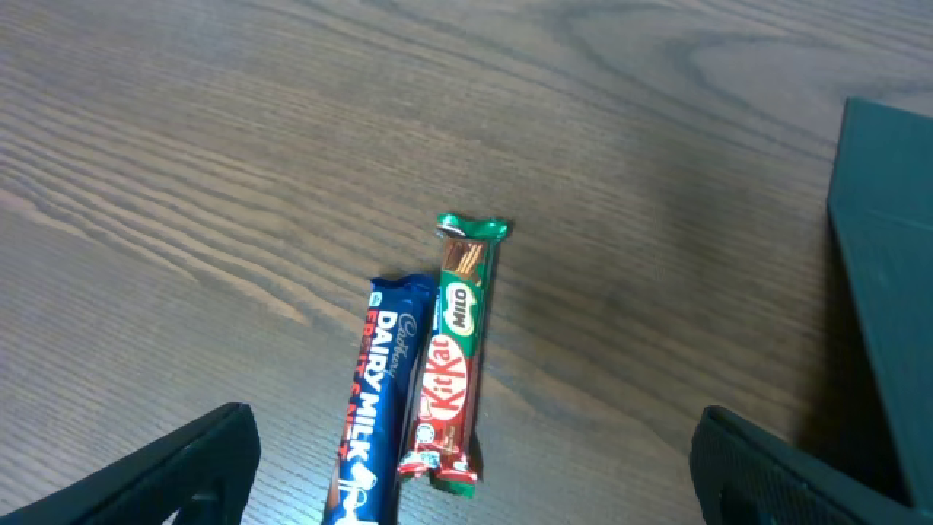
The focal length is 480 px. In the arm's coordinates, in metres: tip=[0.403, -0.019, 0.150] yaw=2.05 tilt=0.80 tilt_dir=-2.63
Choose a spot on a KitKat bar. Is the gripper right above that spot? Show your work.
KitKat bar: at (442, 429)
Going straight down, the gripper lands at: (476, 430)
Error right in the picture ≈ -0.017 m
Error up in the picture ≈ 0.001 m
Picture right, in the arm's axes = (cos(yaw), sin(yaw)) = (cos(2.05), sin(2.05)) = (-0.461, 0.887)
Picture up, in the arm's axes = (-sin(yaw), cos(yaw)) = (-0.887, -0.461)
Move = error right × picture right + error up × picture up = -0.017 × (-0.461, 0.887) + 0.001 × (-0.887, -0.461) = (0.007, -0.016) m
Goal = tip + move = (0.403, -0.019) + (0.007, -0.016) = (0.410, -0.035) m
Distance to move = √(0.007² + (-0.016)²) = 0.017 m
Lined up (within 0.02 m)? 0.017 < 0.02, so yes
